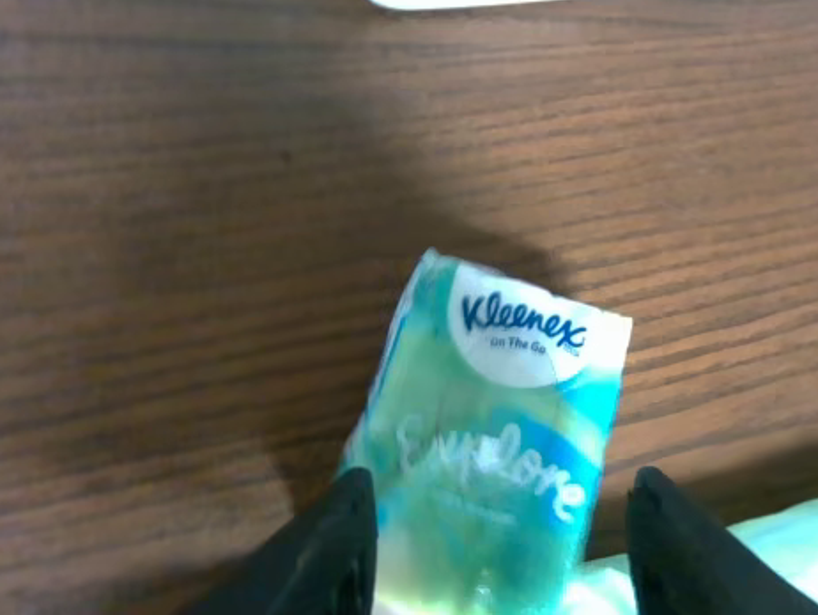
- How far should the hand move laterally to line up with the green wipes pack near (478, 440)? Answer in a sentence.
- The left/right gap between the gripper fingers and the green wipes pack near (478, 440) measures 3 mm left.
- What is the projected distance from the fingertips to the green wipes pack near (478, 440) along the approach direction? Answer in a sentence.
- Measured along the approach axis, the fingertips are short of the green wipes pack near (478, 440) by 20 mm.
